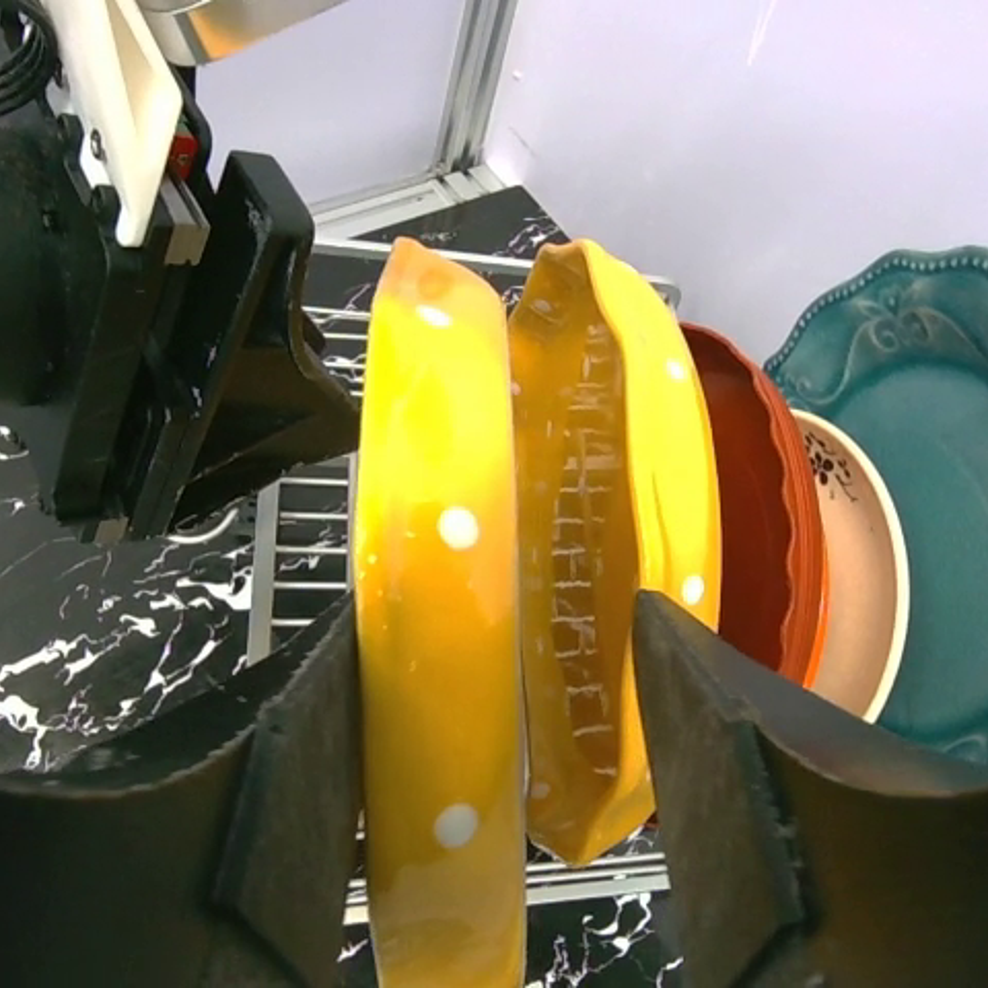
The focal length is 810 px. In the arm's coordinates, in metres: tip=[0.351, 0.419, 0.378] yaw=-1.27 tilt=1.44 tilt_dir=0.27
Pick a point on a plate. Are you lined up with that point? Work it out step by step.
Plate: at (435, 482)
Where the gripper would land if lowered vertically: (348, 879)
Gap right in the picture ≈ -0.018 m (as if seen from straight overhead; perspective puts the point's pixel right of the landing spot)
Gap up in the picture ≈ 0.005 m
Picture right, in the arm's axes = (cos(yaw), sin(yaw)) = (cos(-1.27), sin(-1.27)) = (0.296, -0.955)
Picture up, in the arm's axes = (-sin(yaw), cos(yaw)) = (0.955, 0.296)
Move = gap right × picture right + gap up × picture up = -0.018 × (0.296, -0.955) + 0.005 × (0.955, 0.296) = (-0.001, 0.019) m
Target = tip + move = (0.351, 0.419) + (-0.001, 0.019) = (0.350, 0.438) m
Distance to move = √((-0.001)² + 0.019²) = 0.019 m
Lined up (within 0.02 m)? 0.019 < 0.02, so yes
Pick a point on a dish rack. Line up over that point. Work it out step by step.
Dish rack: at (303, 513)
Where the gripper would land if lowered vertically: (348, 879)
Gap right in the picture ≈ -0.054 m
Gap up in the picture ≈ 0.225 m
Picture right, in the arm's axes = (cos(yaw), sin(yaw)) = (cos(-1.27), sin(-1.27)) = (0.296, -0.955)
Picture up, in the arm's axes = (-sin(yaw), cos(yaw)) = (0.955, 0.296)
Move = gap right × picture right + gap up × picture up = -0.054 × (0.296, -0.955) + 0.225 × (0.955, 0.296) = (0.199, 0.118) m
Target = tip + move = (0.351, 0.419) + (0.199, 0.118) = (0.550, 0.537) m
Distance to move = √(0.199² + 0.118²) = 0.231 m
Lined up already (within 0.02 m)? 0.231 ≥ 0.02, so no
